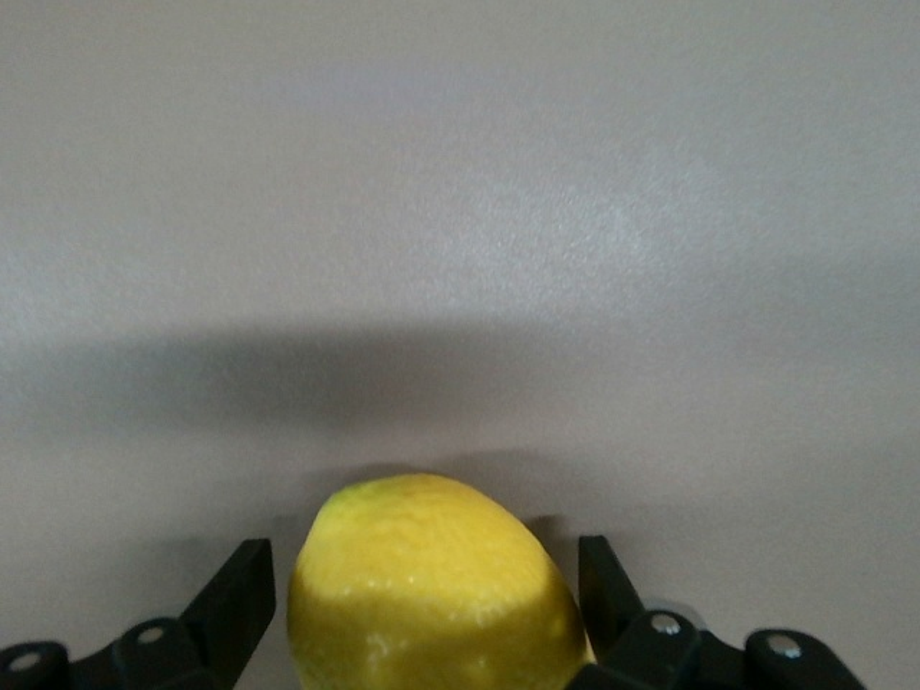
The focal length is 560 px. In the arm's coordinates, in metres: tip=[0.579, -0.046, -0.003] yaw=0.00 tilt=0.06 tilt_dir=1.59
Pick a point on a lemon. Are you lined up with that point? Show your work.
Lemon: at (431, 584)
Where the gripper would land: (427, 549)
Offset right in the picture ≈ 0.004 m
Offset up in the picture ≈ 0.011 m, ignoring height (the point only appears below the landing spot because of the viewpoint)
Picture right, in the arm's axes = (cos(yaw), sin(yaw)) = (cos(0.00), sin(0.00)) = (1.000, 0.000)
Picture up, in the arm's axes = (-sin(yaw), cos(yaw)) = (0.000, 1.000)
Move = offset right × picture right + offset up × picture up = 0.004 × (1.000, 0.000) + 0.011 × (0.000, 1.000) = (0.004, 0.011) m
New position = tip + move = (0.579, -0.046) + (0.004, 0.011) = (0.583, -0.035) m
Distance to move = √(0.004² + 0.011²) = 0.012 m
Lined up (within 0.02 m)? 0.012 < 0.02, so yes
